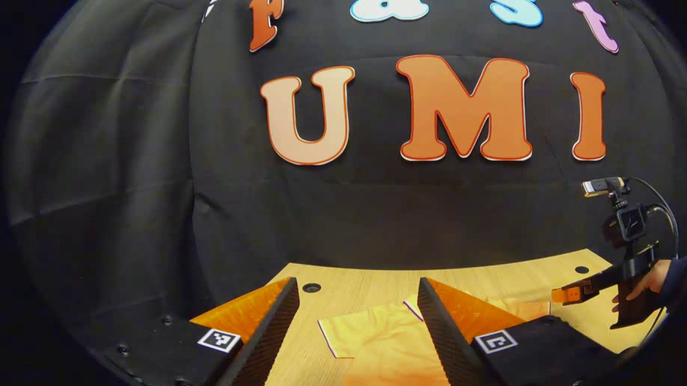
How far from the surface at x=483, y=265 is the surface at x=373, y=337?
44.6 centimeters.
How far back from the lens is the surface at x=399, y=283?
63.9 centimeters.
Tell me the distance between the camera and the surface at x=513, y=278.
53.0 centimeters.
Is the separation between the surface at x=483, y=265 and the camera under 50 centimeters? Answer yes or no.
No.
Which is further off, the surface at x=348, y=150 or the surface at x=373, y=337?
The surface at x=348, y=150.
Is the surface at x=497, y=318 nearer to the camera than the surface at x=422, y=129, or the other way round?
The surface at x=497, y=318.
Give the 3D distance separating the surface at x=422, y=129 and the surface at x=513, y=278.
55.6 centimeters.
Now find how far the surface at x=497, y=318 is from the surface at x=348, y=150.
57.5 centimeters.
